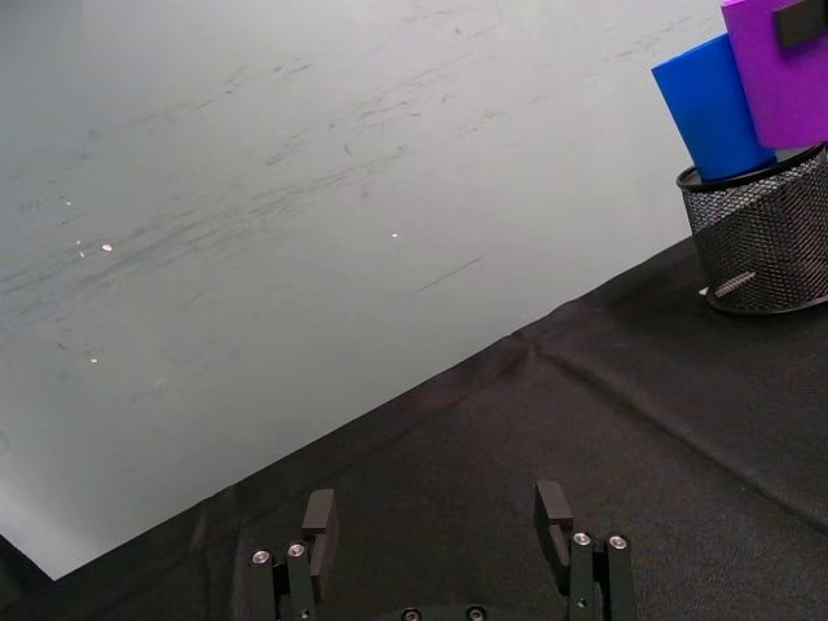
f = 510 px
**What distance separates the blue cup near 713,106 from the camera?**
29.7cm

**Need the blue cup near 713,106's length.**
8.2cm

